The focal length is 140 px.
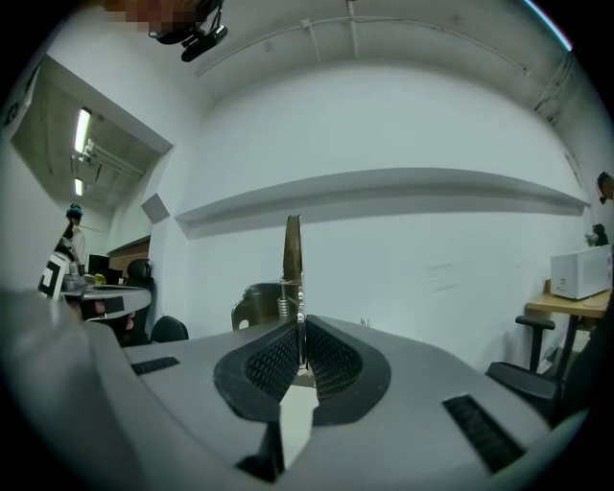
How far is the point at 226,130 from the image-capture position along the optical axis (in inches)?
37.09

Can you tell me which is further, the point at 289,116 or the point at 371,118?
the point at 289,116

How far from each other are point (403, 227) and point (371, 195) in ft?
0.762

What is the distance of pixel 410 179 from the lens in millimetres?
593

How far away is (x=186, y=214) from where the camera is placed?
89.7 cm

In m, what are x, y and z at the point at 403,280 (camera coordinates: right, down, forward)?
(0.449, 0.171, 0.581)

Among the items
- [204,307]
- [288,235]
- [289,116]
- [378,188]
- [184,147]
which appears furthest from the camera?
[184,147]

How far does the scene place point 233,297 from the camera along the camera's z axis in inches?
31.31

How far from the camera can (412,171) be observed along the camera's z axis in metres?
0.529

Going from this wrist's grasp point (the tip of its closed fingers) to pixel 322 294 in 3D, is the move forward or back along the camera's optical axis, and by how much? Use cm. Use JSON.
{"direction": "forward", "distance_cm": 55.9}

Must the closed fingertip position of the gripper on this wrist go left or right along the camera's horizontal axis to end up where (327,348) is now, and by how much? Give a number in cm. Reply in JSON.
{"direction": "right", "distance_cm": 2.0}

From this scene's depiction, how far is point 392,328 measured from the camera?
54.7 cm

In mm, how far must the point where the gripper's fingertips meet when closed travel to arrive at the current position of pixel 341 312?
611

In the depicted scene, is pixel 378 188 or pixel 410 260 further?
pixel 378 188

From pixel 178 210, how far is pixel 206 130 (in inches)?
36.62

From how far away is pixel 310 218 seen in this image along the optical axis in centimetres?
76.4

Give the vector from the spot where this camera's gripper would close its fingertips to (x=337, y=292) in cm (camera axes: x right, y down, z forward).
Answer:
(15.4, 18.1, 54.4)

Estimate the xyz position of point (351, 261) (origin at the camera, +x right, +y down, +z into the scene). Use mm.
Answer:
(216, 85, 663)

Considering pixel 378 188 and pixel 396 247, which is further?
pixel 378 188

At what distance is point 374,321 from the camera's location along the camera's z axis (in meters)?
0.577

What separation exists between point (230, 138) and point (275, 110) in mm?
399

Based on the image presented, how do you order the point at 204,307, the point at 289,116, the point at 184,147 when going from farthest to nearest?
the point at 184,147
the point at 204,307
the point at 289,116

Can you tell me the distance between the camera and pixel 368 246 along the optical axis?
65.5 cm

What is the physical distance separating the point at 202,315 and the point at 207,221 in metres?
0.712

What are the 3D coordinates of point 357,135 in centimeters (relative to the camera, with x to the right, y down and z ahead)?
(25.9, -54.4, 60.5)

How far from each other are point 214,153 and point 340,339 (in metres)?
1.338

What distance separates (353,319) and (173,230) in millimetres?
1368
